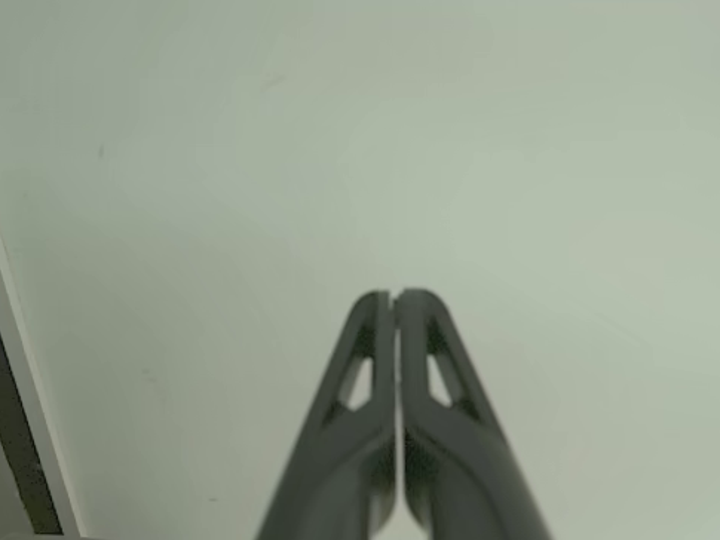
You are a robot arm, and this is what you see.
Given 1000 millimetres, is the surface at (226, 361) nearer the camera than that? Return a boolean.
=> true
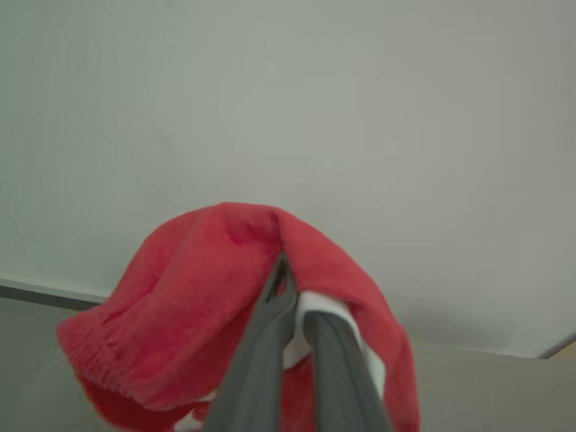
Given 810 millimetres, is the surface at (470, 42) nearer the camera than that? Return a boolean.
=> true
